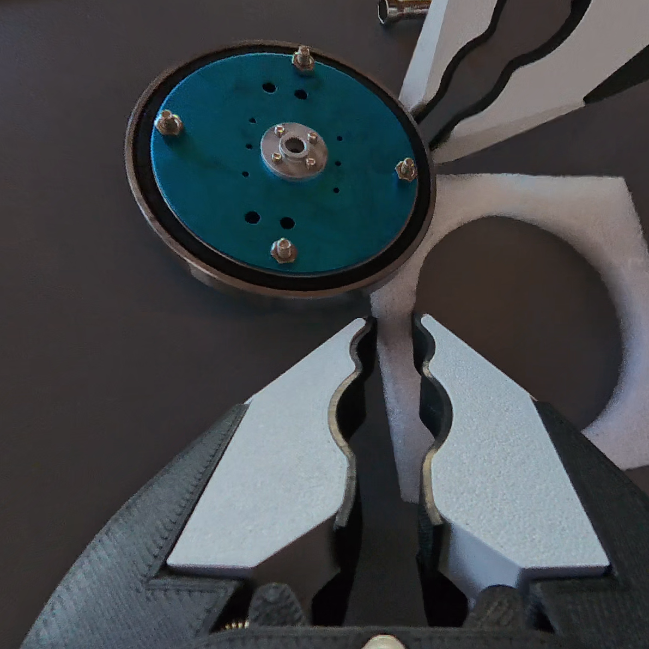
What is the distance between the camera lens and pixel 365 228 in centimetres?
14.0

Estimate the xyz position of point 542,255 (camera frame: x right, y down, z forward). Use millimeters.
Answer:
(94, -29, 176)

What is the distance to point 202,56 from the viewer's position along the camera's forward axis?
0.514ft

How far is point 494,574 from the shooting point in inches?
2.32

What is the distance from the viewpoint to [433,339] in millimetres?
114

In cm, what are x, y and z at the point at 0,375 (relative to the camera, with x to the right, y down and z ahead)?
(-8.7, 1.5, 13.9)

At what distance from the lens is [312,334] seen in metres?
0.153

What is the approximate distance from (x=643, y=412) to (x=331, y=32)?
205 mm

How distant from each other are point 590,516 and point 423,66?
0.496ft

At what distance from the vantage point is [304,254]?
0.442 feet

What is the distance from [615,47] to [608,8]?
1.1 centimetres

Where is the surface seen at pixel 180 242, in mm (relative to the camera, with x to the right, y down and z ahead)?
(-38, -22, 134)

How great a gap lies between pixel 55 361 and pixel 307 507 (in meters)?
0.102

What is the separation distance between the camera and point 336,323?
0.155 metres

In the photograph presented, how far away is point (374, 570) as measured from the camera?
5.03 inches

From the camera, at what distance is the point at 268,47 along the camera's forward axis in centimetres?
16.2
